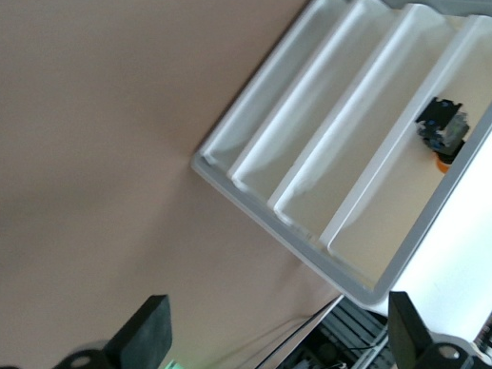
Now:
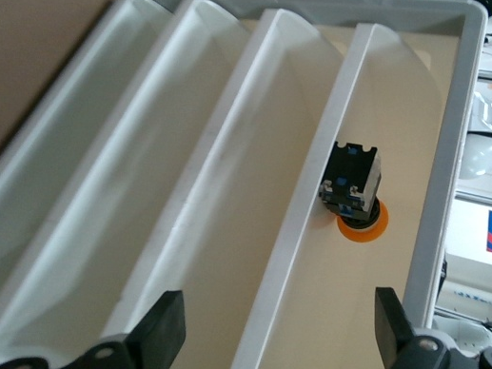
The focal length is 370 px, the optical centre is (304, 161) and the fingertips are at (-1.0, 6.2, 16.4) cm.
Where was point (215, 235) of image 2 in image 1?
[349, 148]
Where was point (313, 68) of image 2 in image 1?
[439, 46]
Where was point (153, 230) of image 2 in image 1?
[314, 135]
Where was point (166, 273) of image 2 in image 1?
[317, 161]
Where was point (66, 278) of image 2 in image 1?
[266, 158]
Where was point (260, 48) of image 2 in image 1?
[397, 31]
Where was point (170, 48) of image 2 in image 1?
[342, 29]
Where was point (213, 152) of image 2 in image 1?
[355, 96]
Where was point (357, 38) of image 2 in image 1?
[467, 26]
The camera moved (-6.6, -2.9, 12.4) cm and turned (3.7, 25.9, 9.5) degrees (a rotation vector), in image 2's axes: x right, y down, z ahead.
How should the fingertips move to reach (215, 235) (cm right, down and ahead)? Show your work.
Match in image 1: (349, 148)
Lens distortion: small
Corrected for the turn = (349, 148) rotated by (-3.7, -25.9, -9.5) degrees = (177, 179)
Shift in y = 179 - 235 = -56 px
Pixels from centre = 179 - 161 = 18 px
Depth = (focal length * move down - pixels from centre * move ahead) / shift = (370 * (-2.9) - 18 * 12.4) / (-56) = (-1073 - 223.2) / (-56) = -1296.2 / (-56) = 23.1 cm
Right of the camera = (x - centre x) * depth / focal length = (215 - 304) * 23.1 / 370 = -5.6 cm
Down from the camera = (y - centre y) * depth / focal length = (235 - 161) * 23.1 / 370 = 4.6 cm
From the fingertips = (right, down, depth) - fingertips = (-5.6, 4.6, 23.1) - (-1.0, 6.2, 16.4) = (-4.6, -1.6, 6.7) cm
If I closed now, would that point be between the fingertips? no
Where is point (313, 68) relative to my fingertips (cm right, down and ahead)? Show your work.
Match in image 1: (439, 46)
Lens distortion: small
Corrected for the turn = (439, 46) rotated by (-3.7, -25.9, -9.5) degrees = (249, 71)
Shift in x = 249 - 313 = -64 px
Pixels from centre = 249 - 304 = -55 px
Depth = (focal length * move right - pixels from centre * move ahead) / shift = (370 * (-6.6) - (-55) * 12.4) / (-64) = (-2442 - (-682)) / (-64) = -1760 / (-64) = 27.5 cm
Right of the camera = (x - centre x) * depth / focal length = (313 - 304) * 27.5 / 370 = 0.7 cm
Down from the camera = (y - centre y) * depth / focal length = (68 - 161) * 27.5 / 370 = -6.9 cm
From the fingertips = (right, down, depth) - fingertips = (0.7, -6.9, 27.5) - (-1.0, 6.2, 16.4) = (1.7, -13.1, 11.1) cm
If I closed now, would that point be between the fingertips? no
